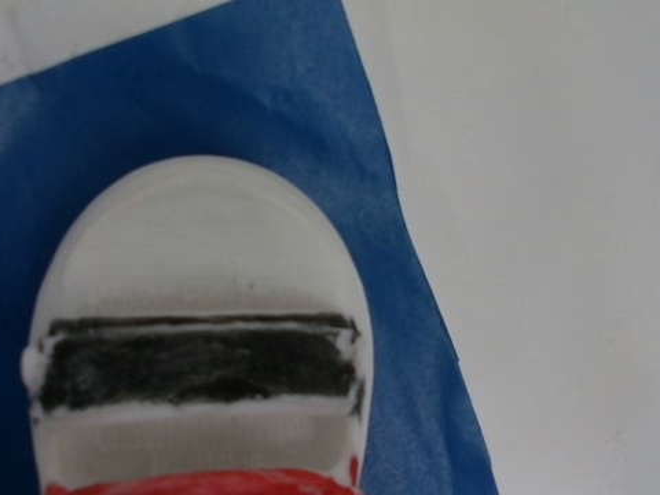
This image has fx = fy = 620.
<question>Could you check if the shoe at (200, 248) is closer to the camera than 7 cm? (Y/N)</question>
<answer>N.</answer>
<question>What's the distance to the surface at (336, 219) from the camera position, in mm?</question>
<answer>Approx. 134 mm.</answer>
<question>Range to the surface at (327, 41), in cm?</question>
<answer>Approx. 12.4 cm.</answer>
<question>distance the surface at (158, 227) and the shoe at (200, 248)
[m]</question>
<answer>Approx. 0.007 m.</answer>
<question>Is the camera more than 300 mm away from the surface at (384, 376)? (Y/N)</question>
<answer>N.</answer>
